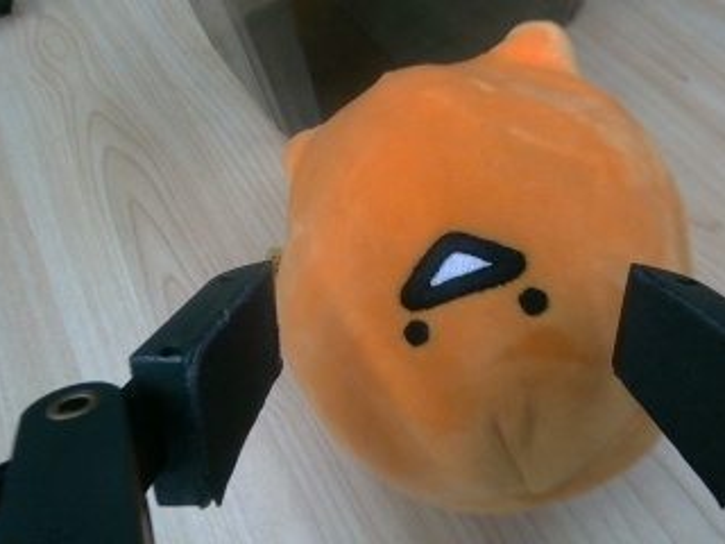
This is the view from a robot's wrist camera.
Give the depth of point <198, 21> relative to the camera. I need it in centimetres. 30.2
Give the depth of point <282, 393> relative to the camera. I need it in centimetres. 19.8
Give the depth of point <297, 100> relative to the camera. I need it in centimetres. 21.8
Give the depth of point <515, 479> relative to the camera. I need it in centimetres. 12.6
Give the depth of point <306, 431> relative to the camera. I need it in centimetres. 19.1
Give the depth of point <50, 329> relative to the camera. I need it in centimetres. 22.1
